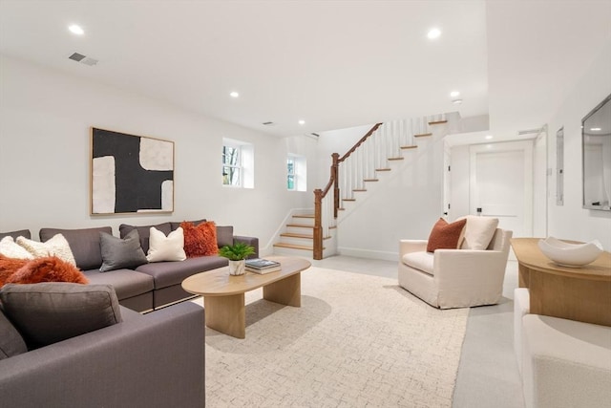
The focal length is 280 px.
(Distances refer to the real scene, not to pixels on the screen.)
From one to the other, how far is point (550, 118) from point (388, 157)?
95.2 inches

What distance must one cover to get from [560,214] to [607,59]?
1.78 m

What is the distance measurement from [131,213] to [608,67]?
4.57 m

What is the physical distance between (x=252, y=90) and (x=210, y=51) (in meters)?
0.90

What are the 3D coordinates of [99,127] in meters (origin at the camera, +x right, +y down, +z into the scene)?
(-2.31, -0.86, 3.19)

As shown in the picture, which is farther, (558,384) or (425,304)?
(425,304)

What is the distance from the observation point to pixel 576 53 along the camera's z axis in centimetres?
208

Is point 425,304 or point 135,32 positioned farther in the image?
point 425,304

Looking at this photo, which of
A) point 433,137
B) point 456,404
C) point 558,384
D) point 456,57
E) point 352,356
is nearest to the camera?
point 558,384

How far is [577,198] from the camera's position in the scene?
2539 millimetres

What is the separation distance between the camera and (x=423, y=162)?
16.4 feet

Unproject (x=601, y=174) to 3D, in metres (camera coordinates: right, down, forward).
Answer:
(2.00, -0.20, 1.92)

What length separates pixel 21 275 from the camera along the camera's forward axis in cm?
119

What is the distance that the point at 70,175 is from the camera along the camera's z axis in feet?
9.80

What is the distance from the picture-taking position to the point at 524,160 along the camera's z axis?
15.9ft

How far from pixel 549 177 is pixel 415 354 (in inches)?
128

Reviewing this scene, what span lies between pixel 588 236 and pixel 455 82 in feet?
6.28

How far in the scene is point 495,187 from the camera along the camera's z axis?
508cm

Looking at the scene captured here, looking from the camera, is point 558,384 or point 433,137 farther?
point 433,137

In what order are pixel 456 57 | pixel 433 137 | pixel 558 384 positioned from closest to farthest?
1. pixel 558 384
2. pixel 456 57
3. pixel 433 137

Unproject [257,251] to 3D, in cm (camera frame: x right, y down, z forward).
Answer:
(-71, 70, 420)

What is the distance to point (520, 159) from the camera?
16.1 ft

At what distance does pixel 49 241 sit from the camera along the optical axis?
250 cm
